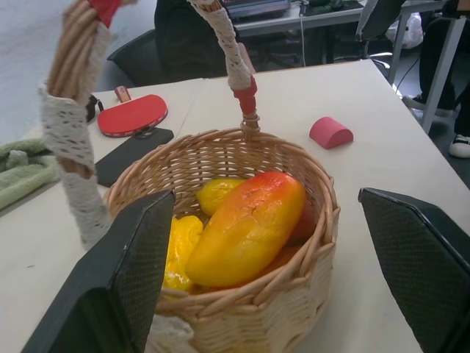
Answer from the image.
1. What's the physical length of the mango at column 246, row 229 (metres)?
Approximately 0.113 m.
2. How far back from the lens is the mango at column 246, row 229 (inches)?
I'd estimate 8.6 in.
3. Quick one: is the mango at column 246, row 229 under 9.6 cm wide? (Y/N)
Y
